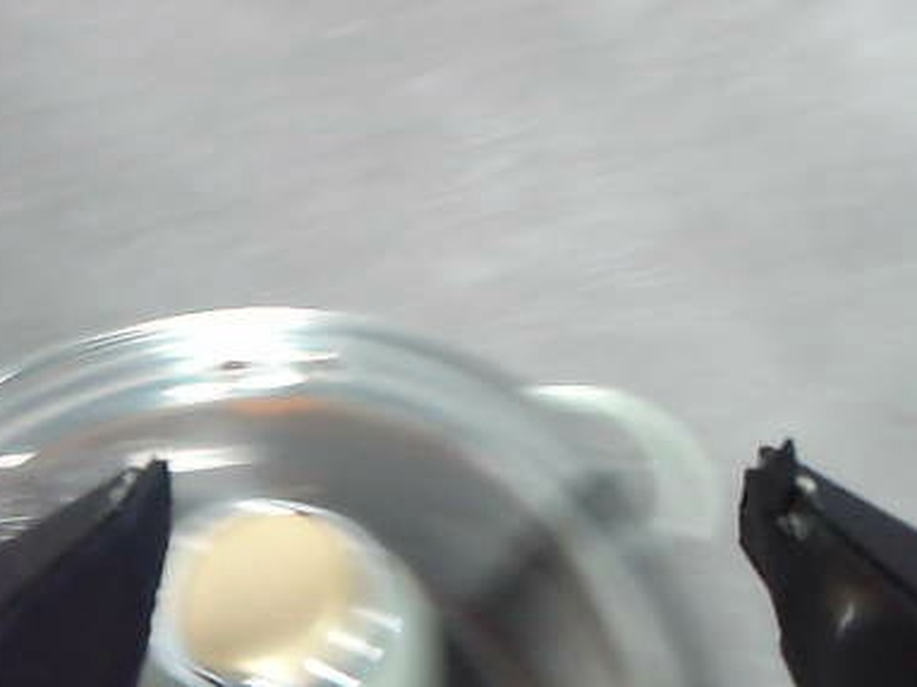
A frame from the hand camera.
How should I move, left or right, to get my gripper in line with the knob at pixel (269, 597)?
left
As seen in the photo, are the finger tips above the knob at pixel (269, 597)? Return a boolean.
True
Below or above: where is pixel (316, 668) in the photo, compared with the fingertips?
Below
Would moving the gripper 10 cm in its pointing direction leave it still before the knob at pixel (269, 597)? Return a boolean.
False
